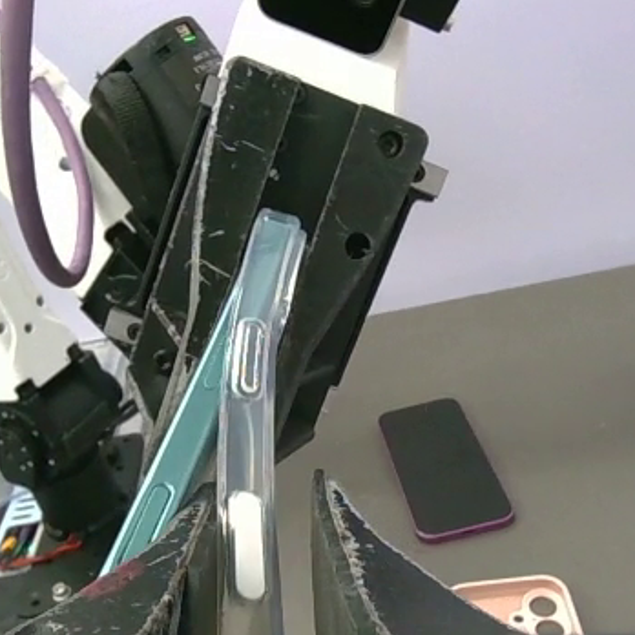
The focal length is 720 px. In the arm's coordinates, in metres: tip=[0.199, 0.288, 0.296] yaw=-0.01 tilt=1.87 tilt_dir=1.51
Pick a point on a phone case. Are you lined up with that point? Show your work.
Phone case: pixel (535, 604)
Going straight down, the gripper lands at: (272, 493)
Offset right in the image ≈ 0.115 m
Offset up in the image ≈ 0.184 m (measured parallel to the ground, though from here the point appears below the landing spot)
Image right, in the arm's axes = (cos(yaw), sin(yaw)) = (cos(-0.01), sin(-0.01)) = (1.000, -0.010)
Image up, in the arm's axes = (-sin(yaw), cos(yaw)) = (0.010, 1.000)
Move = offset right × image right + offset up × image up = 0.115 × (1.000, -0.010) + 0.184 × (0.010, 1.000) = (0.117, 0.183) m
New position = tip + move = (0.199, 0.288) + (0.117, 0.183) = (0.316, 0.471) m
Distance to move = √(0.117² + 0.183²) = 0.217 m
Lined up (within 0.02 m)? 0.217 ≥ 0.02, so no
